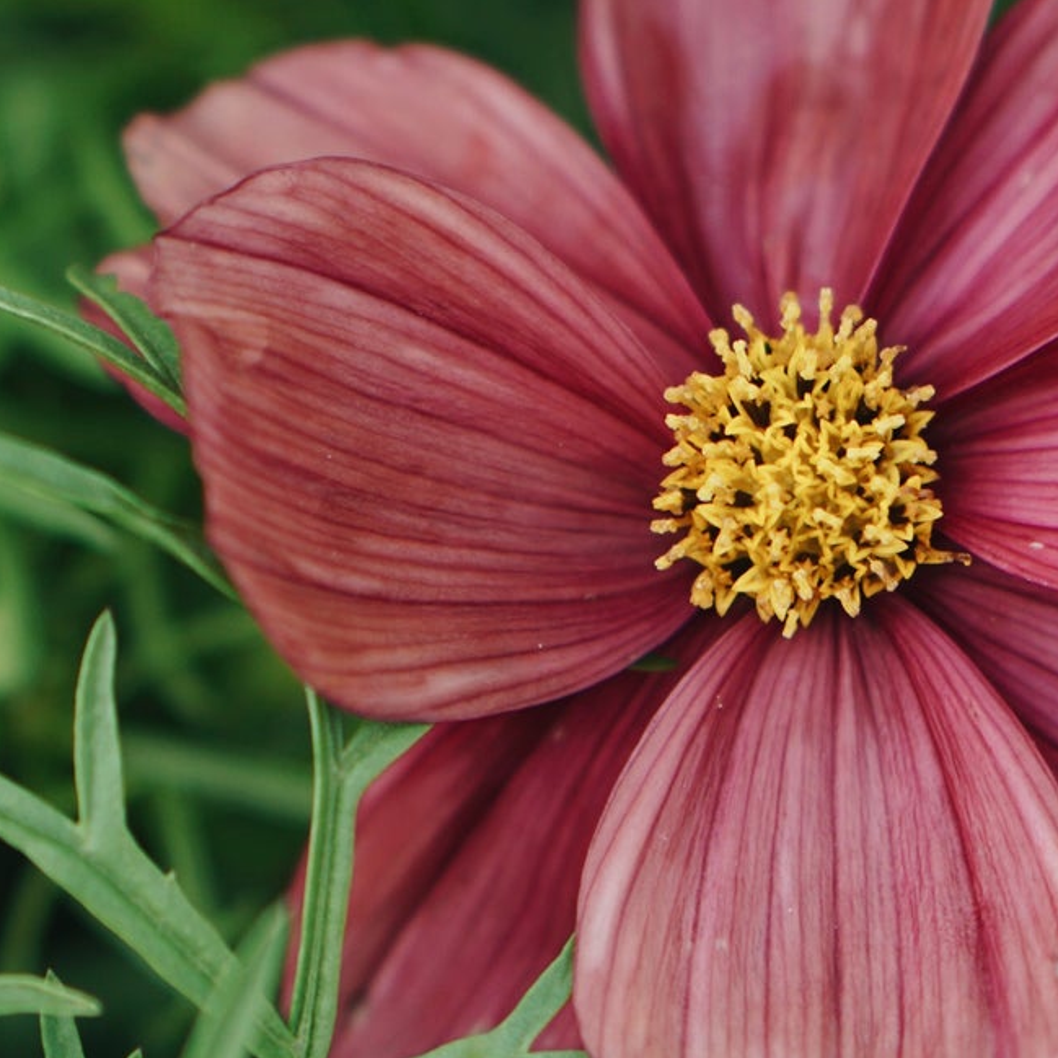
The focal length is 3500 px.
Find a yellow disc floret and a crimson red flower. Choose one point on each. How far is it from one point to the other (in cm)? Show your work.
Yellow disc floret: at (801, 470), depth ≈ 16.7 cm
Crimson red flower: at (855, 504), depth ≈ 16.8 cm
Offset across the image ≈ 0.3 cm
Depth offset = 16.8 - 16.7 = 0.1 cm
Total distance = √(offset across the image² + depth offset²) = √(0.3² + 0.1²) = 0.3 cm
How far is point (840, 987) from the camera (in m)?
0.155
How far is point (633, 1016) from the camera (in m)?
0.151
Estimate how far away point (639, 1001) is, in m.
0.152
